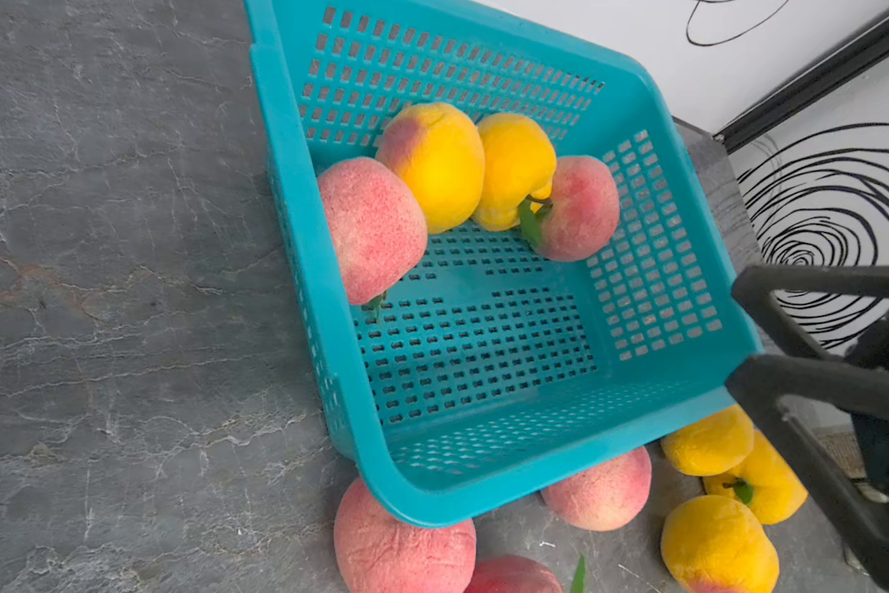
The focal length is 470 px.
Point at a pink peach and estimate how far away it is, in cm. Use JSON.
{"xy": [405, 566], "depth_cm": 21.8}
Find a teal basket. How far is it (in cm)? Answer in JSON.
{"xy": [522, 364], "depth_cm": 37.3}
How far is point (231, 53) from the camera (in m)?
0.323
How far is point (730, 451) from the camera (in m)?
0.377
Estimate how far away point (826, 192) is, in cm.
65.9
